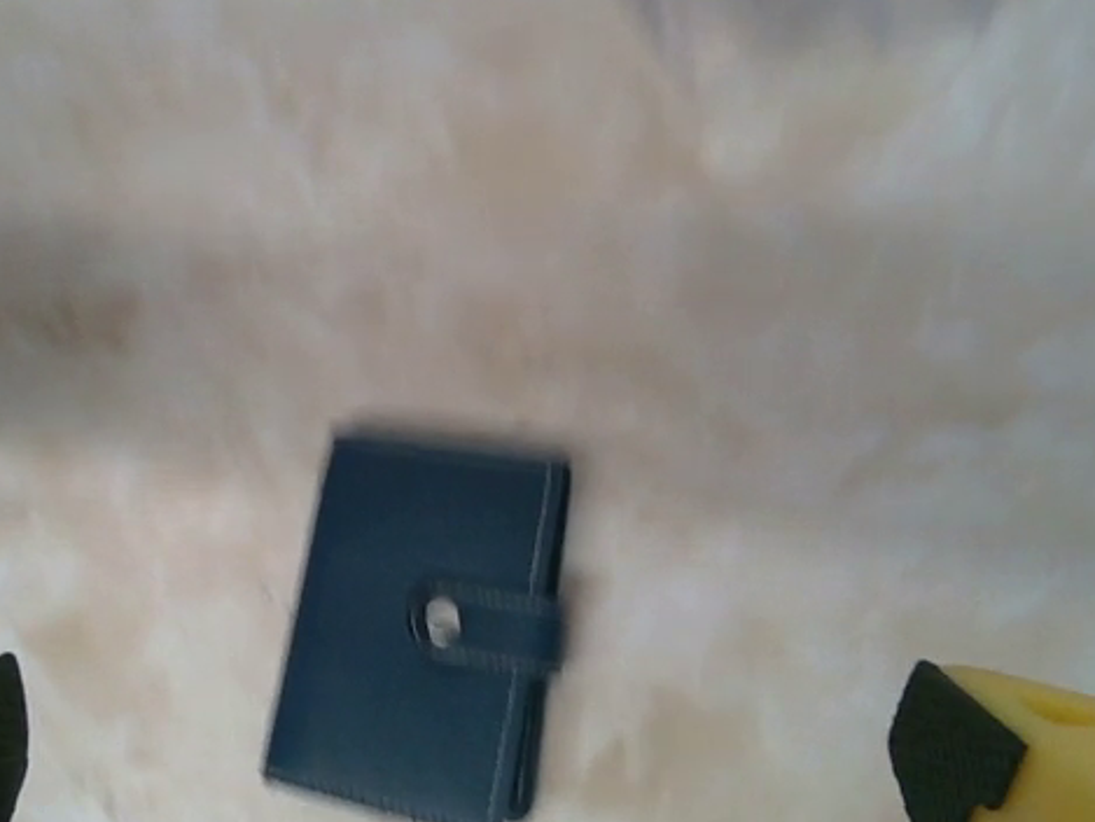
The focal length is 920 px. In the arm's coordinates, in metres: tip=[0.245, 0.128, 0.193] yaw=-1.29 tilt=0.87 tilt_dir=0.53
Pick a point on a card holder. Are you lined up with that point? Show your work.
Card holder: pixel (426, 655)
Spot straight below the gripper: (633, 729)
Gap right in the image ≈ -0.053 m
Gap up in the image ≈ 0.019 m
Image right, in the arm's axes = (cos(yaw), sin(yaw)) = (cos(-1.29), sin(-1.29)) = (0.277, -0.961)
Image up, in the arm's axes = (-sin(yaw), cos(yaw)) = (0.961, 0.277)
Move = gap right × image right + gap up × image up = -0.053 × (0.277, -0.961) + 0.019 × (0.961, 0.277) = (0.004, 0.056) m
Goal = tip + move = (0.245, 0.128) + (0.004, 0.056) = (0.249, 0.184) m
Length of the move = √(0.004² + 0.056²) = 0.056 m
Lined up (within 0.02 m)? 0.056 ≥ 0.02, so no
